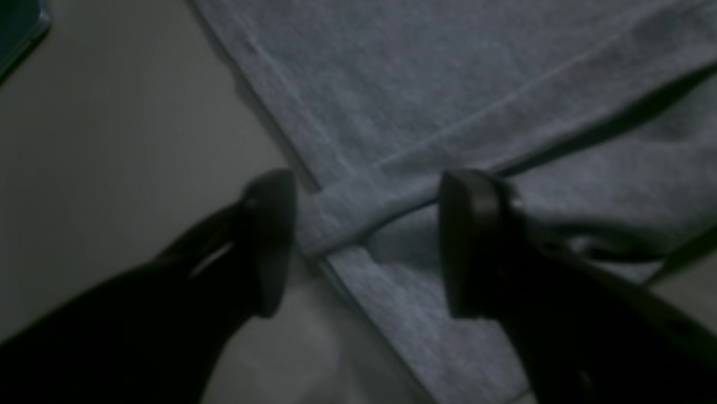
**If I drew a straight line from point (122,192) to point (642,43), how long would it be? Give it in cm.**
31.3

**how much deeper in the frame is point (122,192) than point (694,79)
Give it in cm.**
10.4

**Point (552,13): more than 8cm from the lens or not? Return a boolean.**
True

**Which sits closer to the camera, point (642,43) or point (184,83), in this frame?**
point (642,43)

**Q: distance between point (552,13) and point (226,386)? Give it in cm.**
26.1

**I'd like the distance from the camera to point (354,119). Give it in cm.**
19.4

